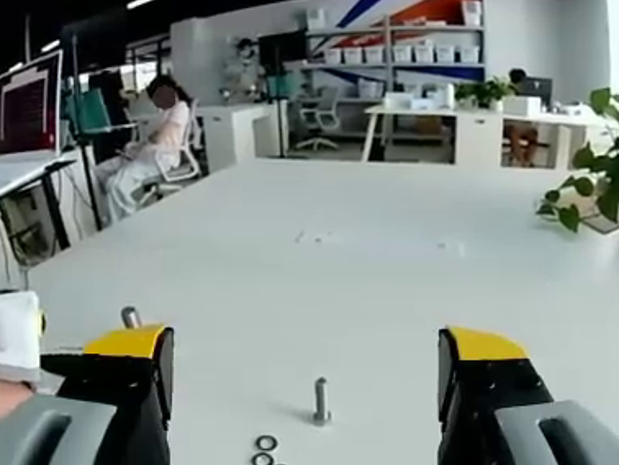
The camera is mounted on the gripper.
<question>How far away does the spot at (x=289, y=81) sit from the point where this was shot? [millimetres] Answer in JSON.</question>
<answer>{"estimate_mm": 4100}</answer>
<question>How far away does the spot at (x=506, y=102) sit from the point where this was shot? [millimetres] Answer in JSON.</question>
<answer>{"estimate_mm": 2560}</answer>
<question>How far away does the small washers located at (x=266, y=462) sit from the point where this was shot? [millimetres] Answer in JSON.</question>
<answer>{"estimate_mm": 239}</answer>
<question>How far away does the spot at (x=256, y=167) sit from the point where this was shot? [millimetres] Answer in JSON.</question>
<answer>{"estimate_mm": 1127}</answer>
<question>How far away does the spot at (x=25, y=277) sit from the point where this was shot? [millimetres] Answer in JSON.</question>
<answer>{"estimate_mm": 480}</answer>
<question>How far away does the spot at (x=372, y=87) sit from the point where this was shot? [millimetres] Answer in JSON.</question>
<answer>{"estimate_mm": 5047}</answer>
